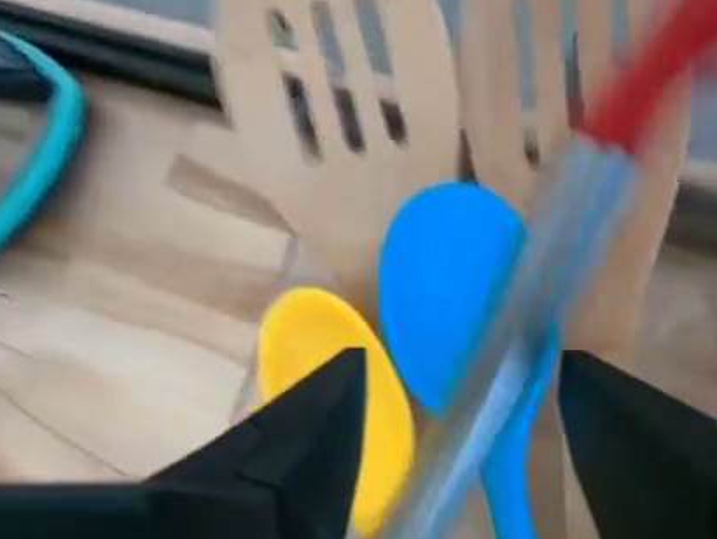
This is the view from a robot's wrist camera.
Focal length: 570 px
Please say distance from gripper finger tip until the blue spoon near <438, 273>. Answer in millimeters.
Answer: 42 millimetres
